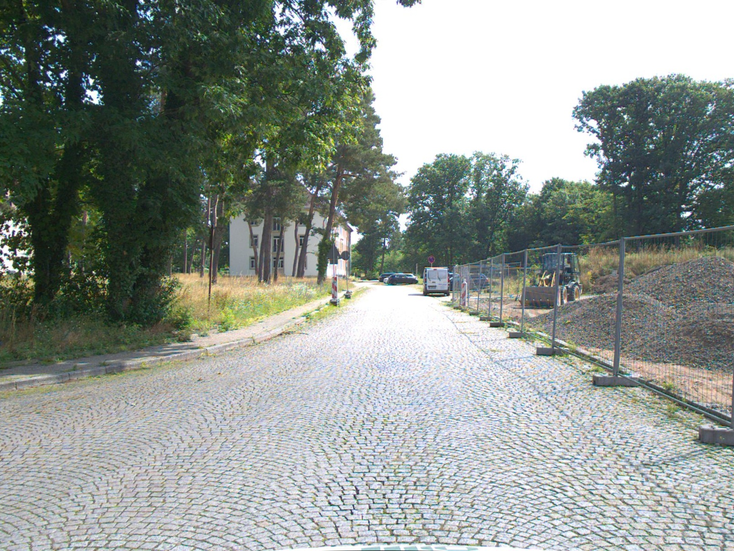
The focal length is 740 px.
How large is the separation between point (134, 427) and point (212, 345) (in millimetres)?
8337

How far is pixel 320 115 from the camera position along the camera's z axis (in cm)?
1799

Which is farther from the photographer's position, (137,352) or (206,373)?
(137,352)

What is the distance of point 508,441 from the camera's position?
21.7ft

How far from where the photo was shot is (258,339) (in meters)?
18.0

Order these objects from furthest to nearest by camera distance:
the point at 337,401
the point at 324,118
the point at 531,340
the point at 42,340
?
the point at 324,118
the point at 531,340
the point at 42,340
the point at 337,401

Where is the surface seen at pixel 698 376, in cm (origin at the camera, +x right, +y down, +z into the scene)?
(594, 172, 1318)

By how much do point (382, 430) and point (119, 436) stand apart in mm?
2459

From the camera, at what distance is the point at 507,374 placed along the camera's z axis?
36.0ft

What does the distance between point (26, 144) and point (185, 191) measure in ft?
12.7

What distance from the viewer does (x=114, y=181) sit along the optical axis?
1611 centimetres

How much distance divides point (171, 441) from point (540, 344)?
10.3 m

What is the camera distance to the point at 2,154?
12950 millimetres

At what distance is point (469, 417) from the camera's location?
7793 millimetres

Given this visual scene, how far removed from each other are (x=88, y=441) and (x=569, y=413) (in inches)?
193

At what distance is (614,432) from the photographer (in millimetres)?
7106

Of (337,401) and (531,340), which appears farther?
(531,340)

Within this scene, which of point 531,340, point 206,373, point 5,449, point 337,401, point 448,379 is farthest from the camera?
point 531,340

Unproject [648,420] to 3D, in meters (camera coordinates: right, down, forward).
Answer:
(2.95, 1.45, 7.71)

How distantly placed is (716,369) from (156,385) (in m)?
10.4

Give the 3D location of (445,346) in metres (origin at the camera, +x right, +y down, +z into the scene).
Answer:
(1.57, 1.36, 14.82)

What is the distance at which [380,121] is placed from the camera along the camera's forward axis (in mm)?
69313

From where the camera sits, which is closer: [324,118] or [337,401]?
[337,401]
